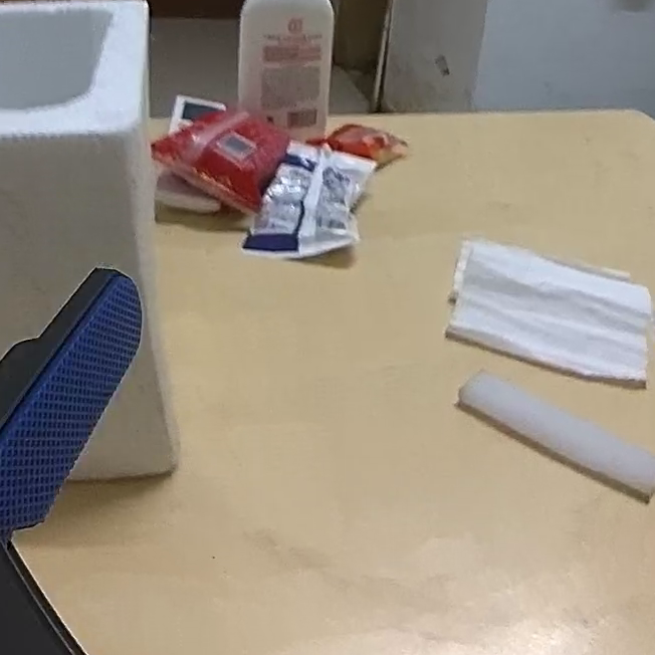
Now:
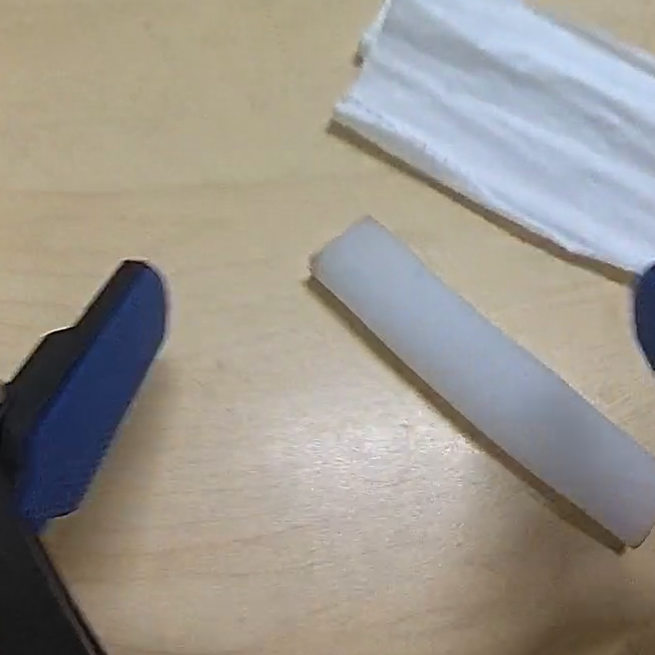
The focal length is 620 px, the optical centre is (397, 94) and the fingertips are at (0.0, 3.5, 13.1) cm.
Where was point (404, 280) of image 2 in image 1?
[510, 395]
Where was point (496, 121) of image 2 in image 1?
[535, 319]
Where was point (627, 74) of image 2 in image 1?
[606, 283]
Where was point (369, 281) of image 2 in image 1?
[492, 398]
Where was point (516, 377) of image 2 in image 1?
[573, 426]
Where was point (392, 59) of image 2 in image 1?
[472, 296]
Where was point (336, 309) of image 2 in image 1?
[477, 415]
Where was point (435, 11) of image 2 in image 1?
[492, 266]
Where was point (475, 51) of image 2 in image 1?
[518, 285]
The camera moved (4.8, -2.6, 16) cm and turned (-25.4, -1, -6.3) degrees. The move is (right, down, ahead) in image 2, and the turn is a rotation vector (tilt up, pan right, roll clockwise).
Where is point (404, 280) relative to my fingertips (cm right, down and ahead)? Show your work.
Match in image 1: (510, 395)
Lens distortion: too large to triangulate
Depth by eye ≈ 14.7 cm
Right of the camera ≈ 0.2 cm
Down from the camera ≈ 4.6 cm
Offset = (right, down, depth) − fingertips = (0.2, 4.6, 14.7) − (0.0, 3.5, 13.1) = (0.2, 1.1, 1.6) cm
Between the fingers? maybe
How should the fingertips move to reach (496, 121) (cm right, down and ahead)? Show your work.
Match in image 1: (535, 319)
Lens distortion: too large to triangulate
Depth by eye ≈ 19.6 cm
Right of the camera = (x − centre x) × depth ÷ focal length = (496 − 397) × 19.6 ÷ 620 = 3.1 cm
Down from the camera = (y − centre y) × depth ÷ focal length = (121 − 94) × 19.6 ÷ 620 = 0.9 cm
Offset = (right, down, depth) − fingertips = (3.1, 0.9, 19.6) − (0.0, 3.5, 13.1) = (3.1, -2.6, 6.5) cm
Between the fingers? no
